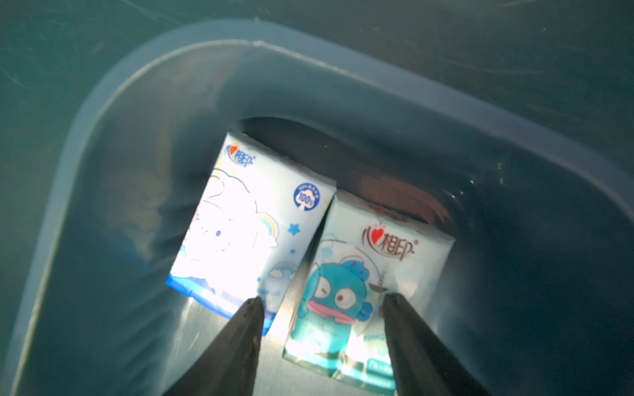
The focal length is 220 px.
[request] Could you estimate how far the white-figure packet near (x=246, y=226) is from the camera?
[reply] 3.4 in
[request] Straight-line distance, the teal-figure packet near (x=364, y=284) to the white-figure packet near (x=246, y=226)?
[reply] 2.0 in
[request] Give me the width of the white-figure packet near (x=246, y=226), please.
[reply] 1.8 in
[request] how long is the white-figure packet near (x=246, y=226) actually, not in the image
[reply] 2.6 in
